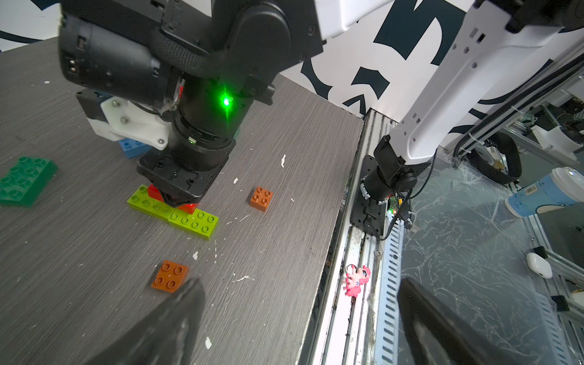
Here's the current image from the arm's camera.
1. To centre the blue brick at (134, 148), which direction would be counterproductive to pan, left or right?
right
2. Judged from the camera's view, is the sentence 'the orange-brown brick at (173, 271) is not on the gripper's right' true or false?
true
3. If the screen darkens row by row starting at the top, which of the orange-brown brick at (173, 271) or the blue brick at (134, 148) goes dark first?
the blue brick
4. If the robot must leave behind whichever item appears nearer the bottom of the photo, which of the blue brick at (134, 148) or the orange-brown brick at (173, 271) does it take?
the blue brick
